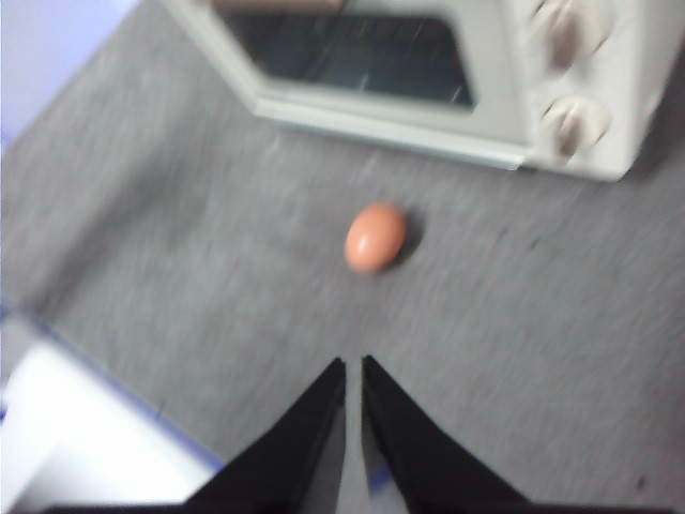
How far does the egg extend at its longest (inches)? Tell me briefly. 2.4 inches.
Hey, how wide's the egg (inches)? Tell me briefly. roughly 1.7 inches
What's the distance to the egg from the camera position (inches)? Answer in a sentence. The depth is 14.6 inches.
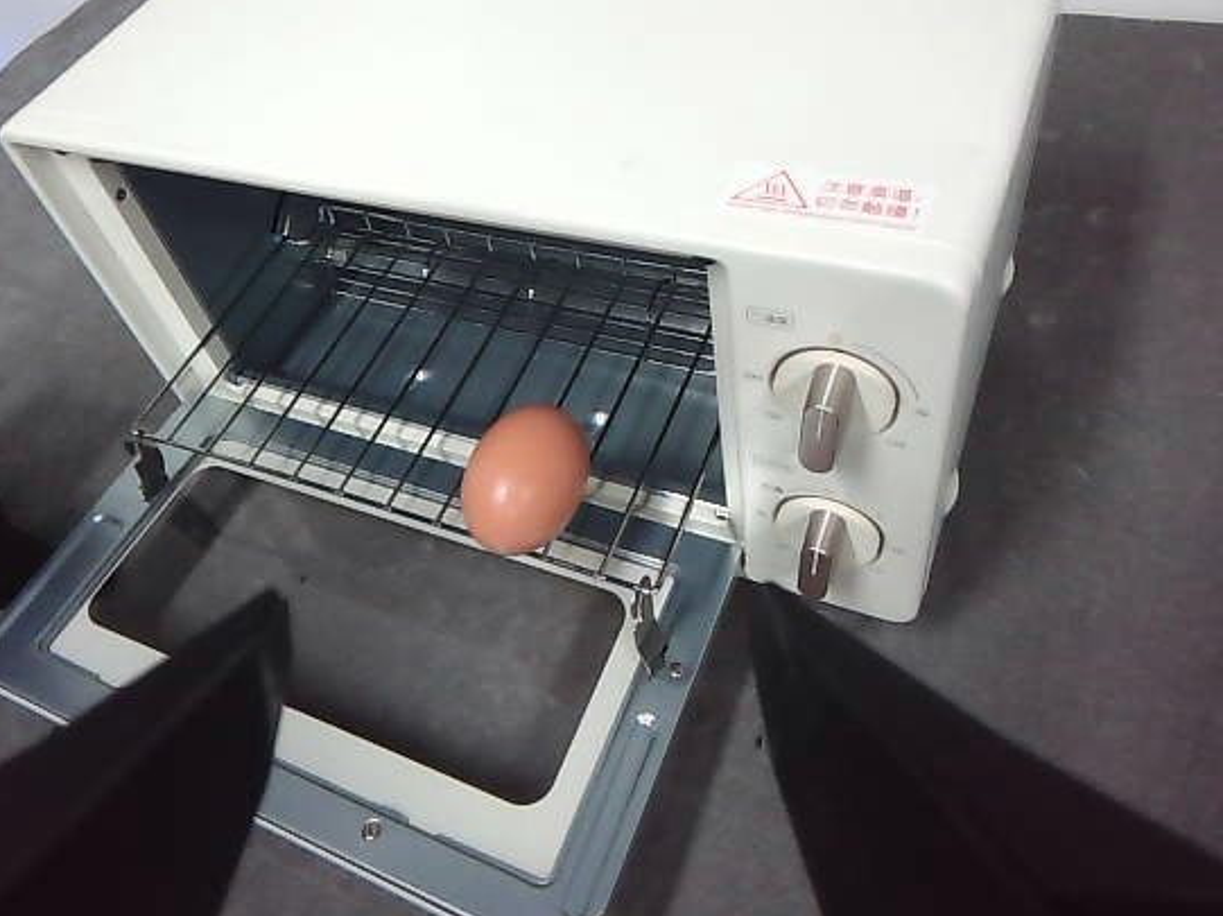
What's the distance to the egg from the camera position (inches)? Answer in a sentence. The depth is 14.6 inches.
